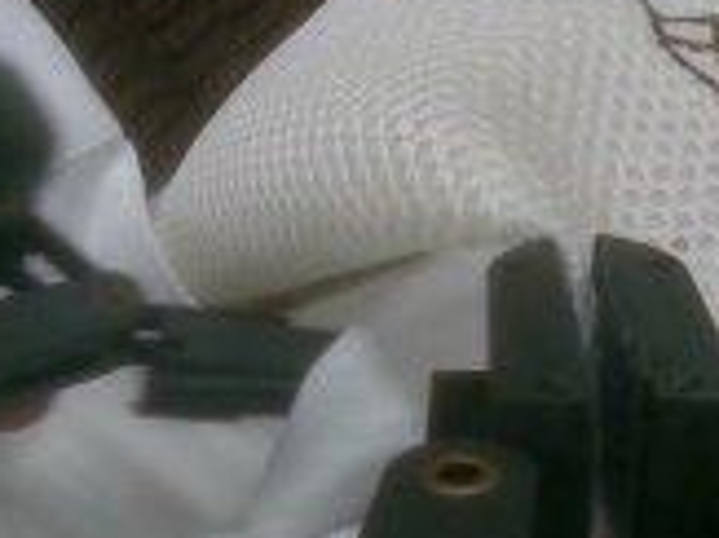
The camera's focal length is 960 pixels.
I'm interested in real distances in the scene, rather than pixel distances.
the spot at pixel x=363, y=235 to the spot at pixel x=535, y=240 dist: 31 millimetres
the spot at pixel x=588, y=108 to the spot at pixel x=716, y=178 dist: 23 millimetres
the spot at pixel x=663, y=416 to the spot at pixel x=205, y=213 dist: 104 millimetres
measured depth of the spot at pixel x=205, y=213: 163 millimetres
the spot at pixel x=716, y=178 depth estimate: 129 millimetres
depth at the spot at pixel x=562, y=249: 119 millimetres
